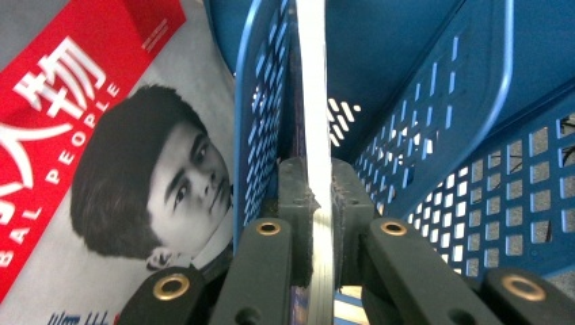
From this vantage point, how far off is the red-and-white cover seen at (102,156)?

It's about 14.9 centimeters away.

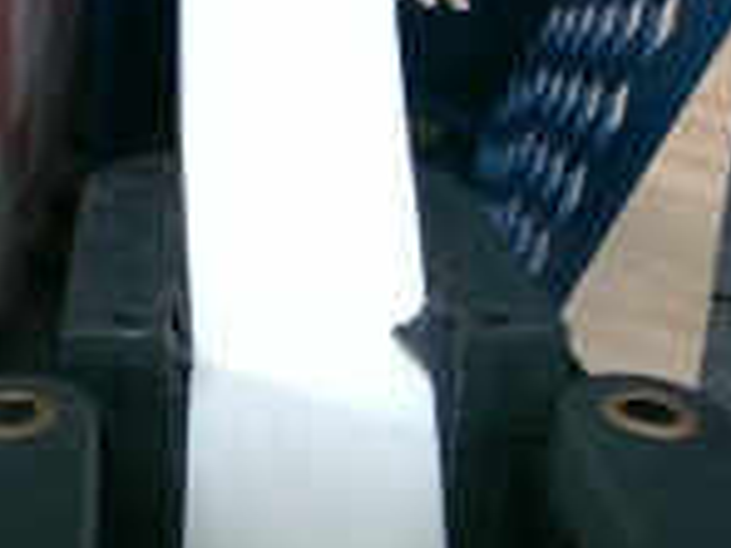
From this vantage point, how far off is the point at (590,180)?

It's about 18.8 centimeters away.

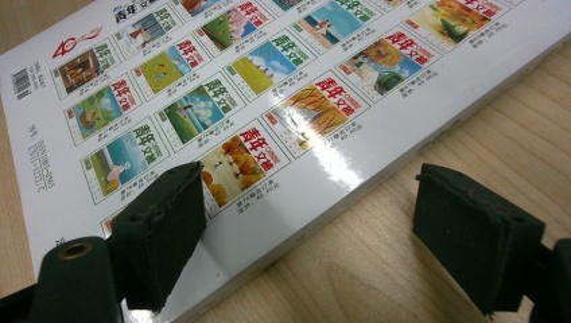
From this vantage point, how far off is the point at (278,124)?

It's about 11.4 centimeters away.

